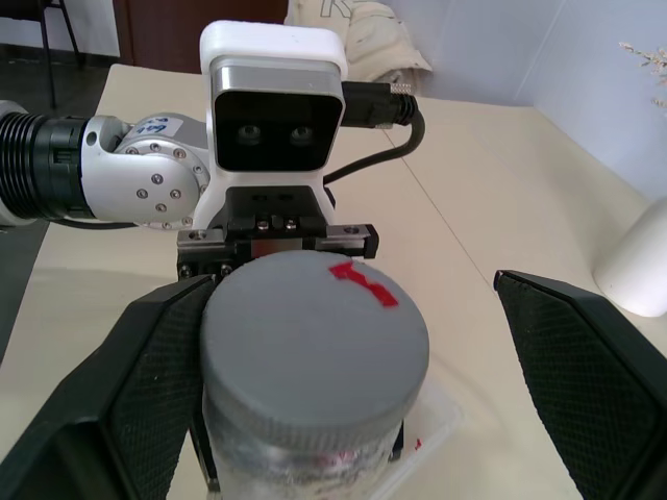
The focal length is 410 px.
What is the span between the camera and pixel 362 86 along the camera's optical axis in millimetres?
156

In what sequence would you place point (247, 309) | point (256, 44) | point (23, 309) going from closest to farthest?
1. point (247, 309)
2. point (256, 44)
3. point (23, 309)

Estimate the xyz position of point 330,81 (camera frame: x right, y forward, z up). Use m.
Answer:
(0.001, 0.128, 0.051)

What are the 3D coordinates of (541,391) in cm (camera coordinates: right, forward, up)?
(4.3, 8.3, -2.9)

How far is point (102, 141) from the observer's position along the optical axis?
8.17 inches

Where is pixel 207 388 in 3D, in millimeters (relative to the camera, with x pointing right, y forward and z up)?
(-23, 78, -27)

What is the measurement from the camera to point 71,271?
0.33 m

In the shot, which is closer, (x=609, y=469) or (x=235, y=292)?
(x=609, y=469)

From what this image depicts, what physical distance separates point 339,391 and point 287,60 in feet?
0.32

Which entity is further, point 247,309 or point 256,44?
point 256,44

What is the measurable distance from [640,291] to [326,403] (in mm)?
476

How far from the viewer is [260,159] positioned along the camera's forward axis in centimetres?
15.1

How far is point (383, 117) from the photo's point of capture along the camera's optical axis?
0.531 ft

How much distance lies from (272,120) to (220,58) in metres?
0.02

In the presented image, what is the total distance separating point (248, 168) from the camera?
0.15m

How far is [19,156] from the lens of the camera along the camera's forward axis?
0.20 meters

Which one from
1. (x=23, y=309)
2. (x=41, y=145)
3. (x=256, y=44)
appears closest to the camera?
(x=256, y=44)

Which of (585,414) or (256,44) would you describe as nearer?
(585,414)

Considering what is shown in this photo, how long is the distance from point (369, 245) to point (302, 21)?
4.130 feet

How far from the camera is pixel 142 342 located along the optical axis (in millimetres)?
65

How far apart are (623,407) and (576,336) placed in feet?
0.04

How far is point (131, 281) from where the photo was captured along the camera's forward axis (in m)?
0.33

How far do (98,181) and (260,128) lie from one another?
116 millimetres
